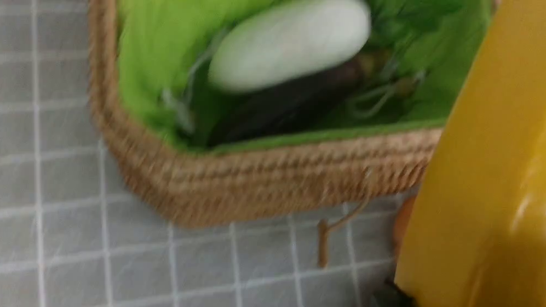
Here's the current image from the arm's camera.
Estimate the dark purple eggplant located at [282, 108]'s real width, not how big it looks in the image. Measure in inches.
Roughly 1.5 in.
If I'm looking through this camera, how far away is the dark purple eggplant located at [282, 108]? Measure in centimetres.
Estimated at 37.0 cm.
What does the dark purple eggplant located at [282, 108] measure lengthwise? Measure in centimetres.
It's 13.9 cm long.
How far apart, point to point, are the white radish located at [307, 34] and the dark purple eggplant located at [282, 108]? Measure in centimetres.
Roughly 5.9 cm in a straight line.
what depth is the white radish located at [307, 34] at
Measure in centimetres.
Around 37.4 cm.
